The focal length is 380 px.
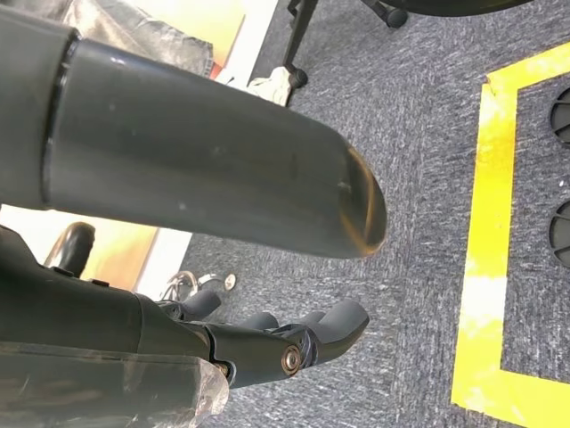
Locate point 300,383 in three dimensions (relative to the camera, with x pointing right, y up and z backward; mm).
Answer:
(25, -283, -637)

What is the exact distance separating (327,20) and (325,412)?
0.991 m

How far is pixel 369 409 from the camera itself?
1.723 ft

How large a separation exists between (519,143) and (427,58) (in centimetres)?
28.1

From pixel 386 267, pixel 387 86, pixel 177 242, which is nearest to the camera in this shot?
pixel 386 267

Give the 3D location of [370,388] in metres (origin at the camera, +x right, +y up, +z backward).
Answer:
(0.119, -0.242, -0.537)

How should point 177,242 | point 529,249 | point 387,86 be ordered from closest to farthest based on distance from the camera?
point 529,249
point 387,86
point 177,242

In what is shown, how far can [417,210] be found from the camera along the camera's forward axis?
599mm

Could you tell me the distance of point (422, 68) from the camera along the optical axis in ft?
2.364

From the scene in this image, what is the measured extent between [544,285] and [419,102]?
381mm

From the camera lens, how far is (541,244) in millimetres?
452

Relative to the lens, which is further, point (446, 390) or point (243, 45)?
point (243, 45)

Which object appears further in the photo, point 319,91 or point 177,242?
point 177,242

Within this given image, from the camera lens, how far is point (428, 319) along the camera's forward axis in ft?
1.690

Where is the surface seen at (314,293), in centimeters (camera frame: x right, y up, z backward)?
(5.3, -14.5, -70.0)

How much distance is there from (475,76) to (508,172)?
0.194 m

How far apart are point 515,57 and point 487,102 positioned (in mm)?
72

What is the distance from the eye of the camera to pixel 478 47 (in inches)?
25.14

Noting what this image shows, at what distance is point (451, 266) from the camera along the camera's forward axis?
0.520m

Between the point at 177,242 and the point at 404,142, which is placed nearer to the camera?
the point at 404,142

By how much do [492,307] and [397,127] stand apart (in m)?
0.364

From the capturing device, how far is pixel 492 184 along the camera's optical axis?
52.4 cm

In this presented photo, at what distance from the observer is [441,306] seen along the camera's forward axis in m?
0.509
